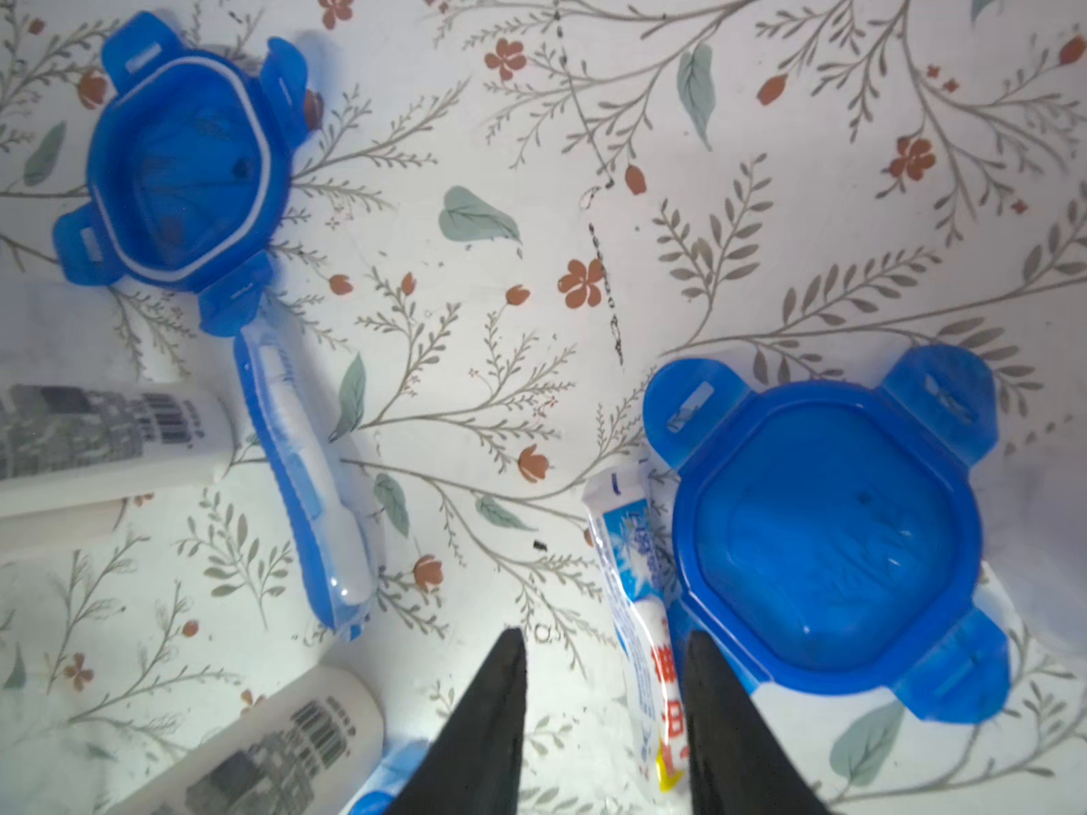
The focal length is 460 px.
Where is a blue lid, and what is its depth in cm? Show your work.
Position in the image: (825, 511)
Edges: (675, 547), (980, 532)
Span in pixels = √((980 − 675)² + (547 − 532)²) = 305 px
Physical span ≈ 8.7 cm
Depth = focal length × physical span / span in pixels = 460 × 8.7 / 305 = 13.1 cm
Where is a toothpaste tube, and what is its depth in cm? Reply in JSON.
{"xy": [617, 499], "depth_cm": 13.9}
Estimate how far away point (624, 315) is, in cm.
15.5
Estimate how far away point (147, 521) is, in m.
0.18
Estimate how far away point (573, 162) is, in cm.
15.9
